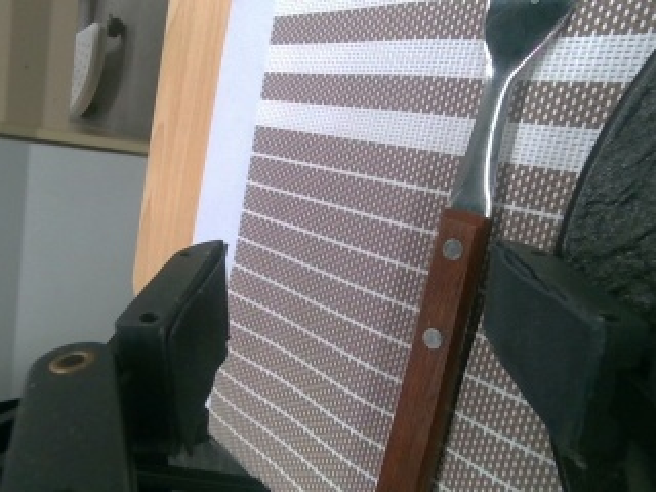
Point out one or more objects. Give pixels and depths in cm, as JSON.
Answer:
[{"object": "fork", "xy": [449, 298], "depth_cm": 12.7}]

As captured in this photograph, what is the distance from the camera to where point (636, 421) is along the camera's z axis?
0.06 meters

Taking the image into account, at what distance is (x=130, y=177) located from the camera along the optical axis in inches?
45.60

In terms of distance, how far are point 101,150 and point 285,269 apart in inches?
43.42

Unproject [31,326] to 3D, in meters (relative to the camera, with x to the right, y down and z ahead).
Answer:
(-0.736, 0.201, 1.072)

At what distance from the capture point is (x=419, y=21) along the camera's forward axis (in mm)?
143

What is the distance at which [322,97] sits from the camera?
0.557 feet

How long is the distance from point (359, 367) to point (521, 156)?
88mm

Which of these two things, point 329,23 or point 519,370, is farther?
point 329,23

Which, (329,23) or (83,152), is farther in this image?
(83,152)

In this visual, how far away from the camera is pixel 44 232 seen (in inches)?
40.94

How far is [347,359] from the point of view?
0.16 metres

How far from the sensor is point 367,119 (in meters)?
0.16

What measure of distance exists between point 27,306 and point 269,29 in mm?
1144

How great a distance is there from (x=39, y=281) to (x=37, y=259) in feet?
0.19

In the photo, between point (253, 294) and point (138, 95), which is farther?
point (138, 95)

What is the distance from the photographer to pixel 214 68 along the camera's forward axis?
242 mm

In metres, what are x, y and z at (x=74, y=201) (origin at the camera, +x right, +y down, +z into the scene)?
(-0.626, -0.109, 1.072)
